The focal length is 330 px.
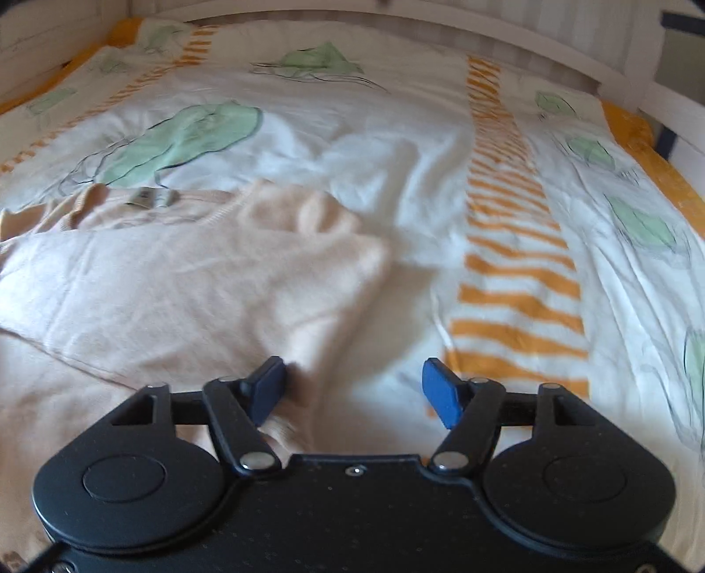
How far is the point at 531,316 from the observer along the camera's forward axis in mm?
185

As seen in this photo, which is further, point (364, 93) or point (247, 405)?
point (364, 93)

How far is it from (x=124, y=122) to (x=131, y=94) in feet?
0.711

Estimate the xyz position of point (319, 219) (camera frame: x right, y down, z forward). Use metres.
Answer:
(-0.024, -0.045, 0.209)

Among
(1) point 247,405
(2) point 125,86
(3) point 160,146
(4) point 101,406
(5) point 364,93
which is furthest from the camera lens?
(2) point 125,86

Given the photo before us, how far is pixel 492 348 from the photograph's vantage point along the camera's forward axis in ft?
0.548

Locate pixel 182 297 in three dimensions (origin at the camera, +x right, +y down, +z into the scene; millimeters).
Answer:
(-91, 5, 155)

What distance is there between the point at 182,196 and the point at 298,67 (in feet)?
2.065

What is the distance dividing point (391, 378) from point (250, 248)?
11.1cm

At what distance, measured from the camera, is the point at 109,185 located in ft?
0.927

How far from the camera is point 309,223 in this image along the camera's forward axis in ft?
0.686

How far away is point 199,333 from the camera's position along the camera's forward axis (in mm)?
141

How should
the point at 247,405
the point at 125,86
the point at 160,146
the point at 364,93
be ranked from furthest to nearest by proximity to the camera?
the point at 125,86
the point at 364,93
the point at 160,146
the point at 247,405

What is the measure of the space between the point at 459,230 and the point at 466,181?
98 mm

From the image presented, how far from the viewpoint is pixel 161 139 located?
365 millimetres

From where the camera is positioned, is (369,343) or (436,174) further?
(436,174)

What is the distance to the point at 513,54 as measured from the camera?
726 millimetres

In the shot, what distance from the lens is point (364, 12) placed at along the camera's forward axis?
2.320 ft

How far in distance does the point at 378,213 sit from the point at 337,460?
211 millimetres

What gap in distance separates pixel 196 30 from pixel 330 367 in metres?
1.108

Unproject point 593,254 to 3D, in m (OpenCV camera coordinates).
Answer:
(0.217, -0.031, 0.243)

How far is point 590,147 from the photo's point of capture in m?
0.490
